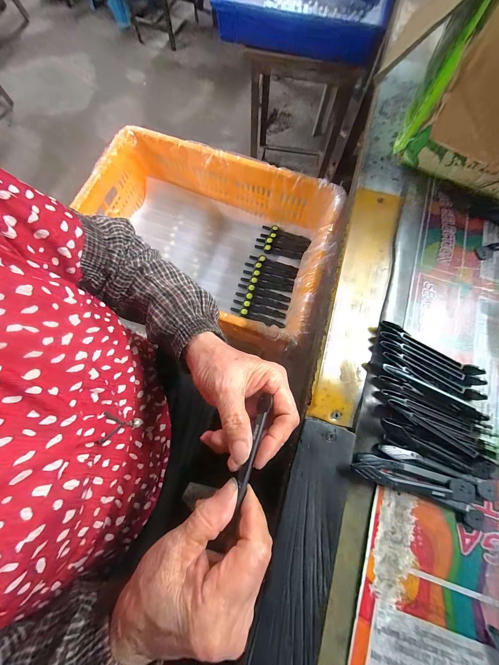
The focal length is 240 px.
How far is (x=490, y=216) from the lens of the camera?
30.4 cm

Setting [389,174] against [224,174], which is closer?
[389,174]

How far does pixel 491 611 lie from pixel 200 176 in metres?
0.779

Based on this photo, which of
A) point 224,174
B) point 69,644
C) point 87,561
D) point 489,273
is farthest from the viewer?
point 224,174

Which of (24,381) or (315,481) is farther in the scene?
(315,481)

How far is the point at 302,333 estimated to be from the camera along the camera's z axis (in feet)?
1.302

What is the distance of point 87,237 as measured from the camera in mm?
259

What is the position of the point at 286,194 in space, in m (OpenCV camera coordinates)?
(0.082, -0.306, 0.536)

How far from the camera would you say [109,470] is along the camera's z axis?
238mm

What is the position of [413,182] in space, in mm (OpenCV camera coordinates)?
(213, -196, 315)

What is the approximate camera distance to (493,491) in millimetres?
217

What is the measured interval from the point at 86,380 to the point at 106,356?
0.108ft

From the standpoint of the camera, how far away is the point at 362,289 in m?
0.271

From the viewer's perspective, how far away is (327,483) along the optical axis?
0.211 metres

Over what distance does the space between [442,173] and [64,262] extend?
449 mm

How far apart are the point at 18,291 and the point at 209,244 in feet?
1.611

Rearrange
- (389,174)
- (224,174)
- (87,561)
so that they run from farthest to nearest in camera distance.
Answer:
1. (224,174)
2. (389,174)
3. (87,561)

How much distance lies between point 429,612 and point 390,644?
0.040m

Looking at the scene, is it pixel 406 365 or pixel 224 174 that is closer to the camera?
pixel 406 365

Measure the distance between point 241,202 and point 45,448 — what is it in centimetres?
60.5

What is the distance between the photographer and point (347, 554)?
0.206 metres

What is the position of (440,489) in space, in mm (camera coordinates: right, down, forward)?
(163, 134, 207)

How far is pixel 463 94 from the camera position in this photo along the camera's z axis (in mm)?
234
